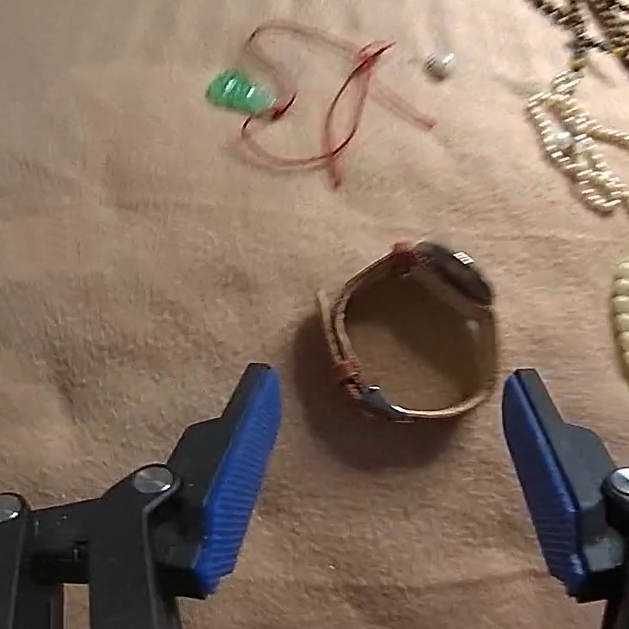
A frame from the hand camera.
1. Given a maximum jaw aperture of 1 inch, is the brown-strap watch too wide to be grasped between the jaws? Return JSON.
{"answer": true}
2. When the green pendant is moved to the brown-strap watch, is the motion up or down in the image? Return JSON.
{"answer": "down"}
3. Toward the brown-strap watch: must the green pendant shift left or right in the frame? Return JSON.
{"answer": "right"}
